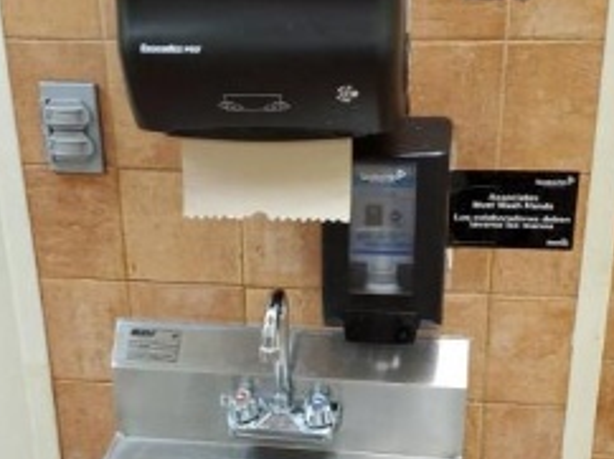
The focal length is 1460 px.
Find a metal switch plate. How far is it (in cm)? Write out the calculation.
Position in the image: (72, 125)
Endpoints: (62, 82), (82, 171)
Size in the image = sqrt((82 - 62)**2 + (171 - 82)**2) = 91 px
Actual size ~ 10.8 cm
Depth = focal length * actual size / size in the image = 1460 * 10.8 / 91 = 173.3 cm
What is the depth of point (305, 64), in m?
1.428
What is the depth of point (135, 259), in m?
1.807
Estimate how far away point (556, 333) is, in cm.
177.5
